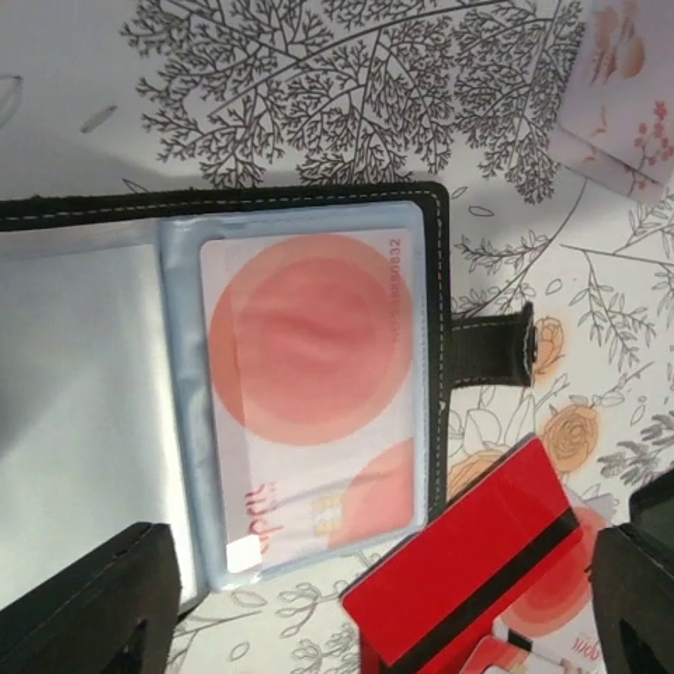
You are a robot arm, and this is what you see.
[INFO] fingers to the card holder @ 16,333 forward along the gripper's axis: 0.047 m
[INFO] fingertip aim correction toward the card holder @ 16,333: 0.081 m to the left and 0.016 m up
[INFO] lateral gap from the fingertips to the red card @ 428,597: 0.015 m to the right
[INFO] the red card @ 428,597 vertical displacement from TCP boresight, wrist camera: 0.095 m down
[INFO] the red card @ 428,597 distance from viewpoint: 0.204 m
